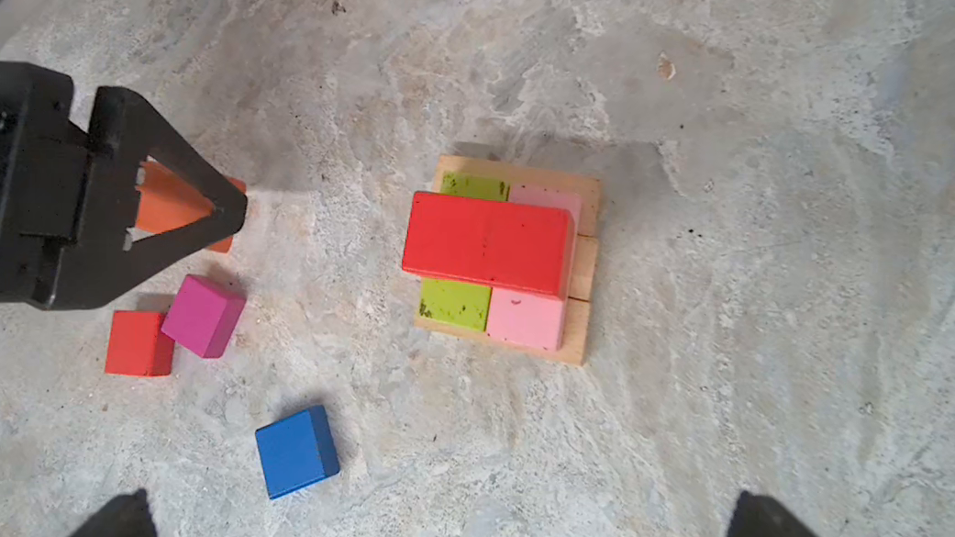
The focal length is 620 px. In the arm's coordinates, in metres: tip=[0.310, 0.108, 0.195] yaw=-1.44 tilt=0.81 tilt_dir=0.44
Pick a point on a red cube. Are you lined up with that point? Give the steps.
Red cube: pixel (140, 341)
Spot straight below the gripper: (562, 437)
Offset right in the image ≈ -0.208 m
Offset up in the image ≈ 0.042 m
Image right, in the arm's axes = (cos(yaw), sin(yaw)) = (cos(-1.44), sin(-1.44)) = (0.130, -0.991)
Image up, in the arm's axes = (-sin(yaw), cos(yaw)) = (0.991, 0.130)
Move = offset right * image right + offset up * image up = -0.208 * (0.130, -0.991) + 0.042 * (0.991, 0.130) = (0.015, 0.212) m
Target = tip + move = (0.310, 0.108) + (0.015, 0.212) = (0.325, 0.320) m
Distance to move = sqrt(0.015^2 + 0.212^2) = 0.213 m
Lined up (within 0.02 m)? 0.213 >= 0.02, so no
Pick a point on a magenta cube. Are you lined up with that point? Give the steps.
Magenta cube: pixel (205, 313)
Spot straight below the gripper: (562, 437)
Offset right in the image ≈ -0.171 m
Offset up in the image ≈ 0.053 m
Image right, in the arm's axes = (cos(yaw), sin(yaw)) = (cos(-1.44), sin(-1.44)) = (0.130, -0.991)
Image up, in the arm's axes = (-sin(yaw), cos(yaw)) = (0.991, 0.130)
Move = offset right * image right + offset up * image up = -0.171 * (0.130, -0.991) + 0.053 * (0.991, 0.130) = (0.030, 0.176) m
Target = tip + move = (0.310, 0.108) + (0.030, 0.176) = (0.340, 0.284) m
Distance to move = sqrt(0.030^2 + 0.176^2) = 0.179 m
Lined up (within 0.02 m)? 0.179 >= 0.02, so no
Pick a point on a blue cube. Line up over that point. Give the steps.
Blue cube: pixel (296, 451)
Spot straight below the gripper: (562, 437)
Offset right in the image ≈ -0.117 m
Offset up in the image ≈ -0.007 m
Image right, in the arm's axes = (cos(yaw), sin(yaw)) = (cos(-1.44), sin(-1.44)) = (0.130, -0.991)
Image up, in the arm's axes = (-sin(yaw), cos(yaw)) = (0.991, 0.130)
Move = offset right * image right + offset up * image up = -0.117 * (0.130, -0.991) + (-0.007) * (0.991, 0.130) = (-0.022, 0.115) m
Target = tip + move = (0.310, 0.108) + (-0.022, 0.115) = (0.288, 0.223) m
Distance to move = sqrt((-0.022)^2 + 0.115^2) = 0.117 m
Lined up before moving (within 0.02 m)? 0.117 >= 0.02, so no
